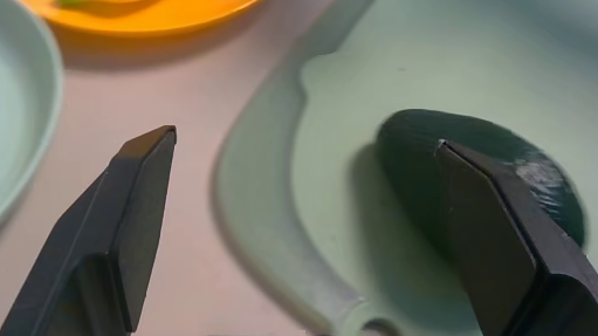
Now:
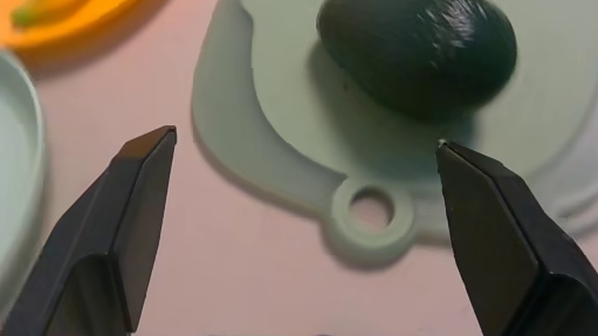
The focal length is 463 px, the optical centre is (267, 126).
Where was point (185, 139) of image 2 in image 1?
[198, 191]
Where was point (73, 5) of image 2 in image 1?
[127, 6]
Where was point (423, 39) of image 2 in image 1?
hidden
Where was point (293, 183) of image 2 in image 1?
[303, 284]
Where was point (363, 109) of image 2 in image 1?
[397, 233]
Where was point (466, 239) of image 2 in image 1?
on the gripper
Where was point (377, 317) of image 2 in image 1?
out of view
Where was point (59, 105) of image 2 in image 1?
[71, 99]
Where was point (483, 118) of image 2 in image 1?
hidden
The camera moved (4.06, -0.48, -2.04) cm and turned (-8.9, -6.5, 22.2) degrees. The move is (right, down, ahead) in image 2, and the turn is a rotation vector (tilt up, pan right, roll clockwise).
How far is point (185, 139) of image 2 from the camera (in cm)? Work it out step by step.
Match in image 1: (198, 191)
Lens distortion: small
Corrected for the turn = (198, 191) rotated by (8.9, 6.5, -22.2) degrees = (266, 131)
Parallax in x = 266 − 185 = 81 px
Pixels from centre = 266 − 267 = -1 px
Depth = (focal length × move right − pixels from centre × move ahead) ÷ parallax = (463 × 4.06 − (-1) × (-2.04)) ÷ 81 = (1879.78 − 2.04) ÷ 81 = 1877.74 ÷ 81 = 23.2 cm
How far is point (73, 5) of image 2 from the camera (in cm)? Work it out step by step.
Match in image 1: (127, 6)
Lens distortion: small
Corrected for the turn = (127, 6) rotated by (8.9, 6.5, -22.2) degrees = (128, -13)
Parallax in x = 128 − 73 = 55 px
Pixels from centre = 128 − 267 = -139 px
Depth = (focal length × move right − pixels from centre × move ahead) ÷ parallax = (463 × 4.06 − (-139) × (-2.04)) ÷ 55 = (1879.78 − 283.56) ÷ 55 = 1596.22 ÷ 55 = 29.0 cm
